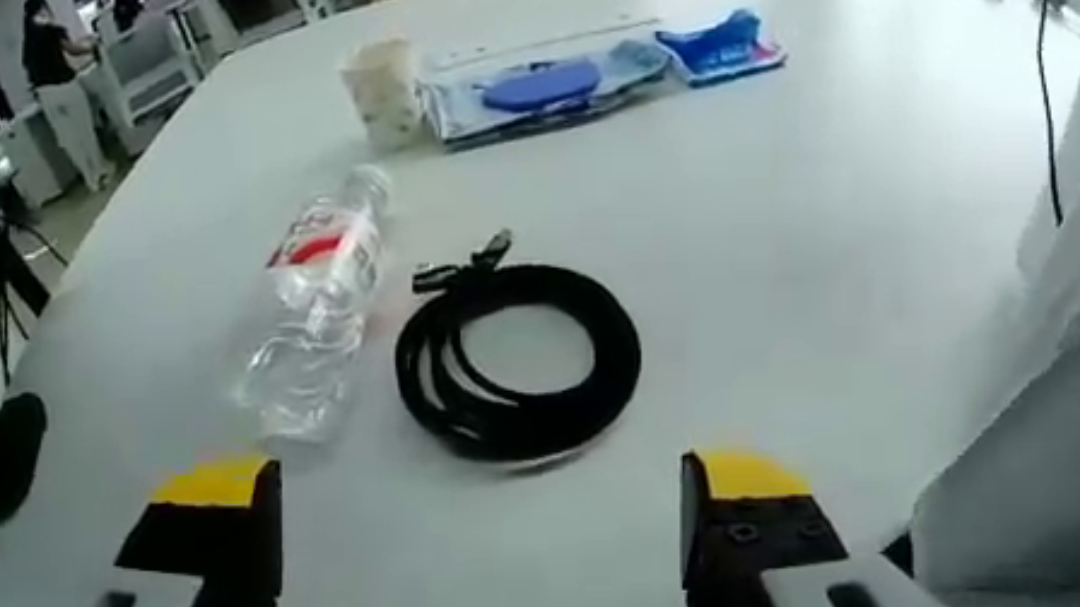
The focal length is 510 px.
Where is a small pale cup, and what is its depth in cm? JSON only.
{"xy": [384, 90], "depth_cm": 38.2}
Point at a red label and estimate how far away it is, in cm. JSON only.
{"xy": [326, 246], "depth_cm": 24.1}
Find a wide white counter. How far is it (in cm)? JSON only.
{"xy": [828, 244], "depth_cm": 23.7}
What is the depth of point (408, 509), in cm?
18.2
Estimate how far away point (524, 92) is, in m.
0.428
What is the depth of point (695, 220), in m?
0.278
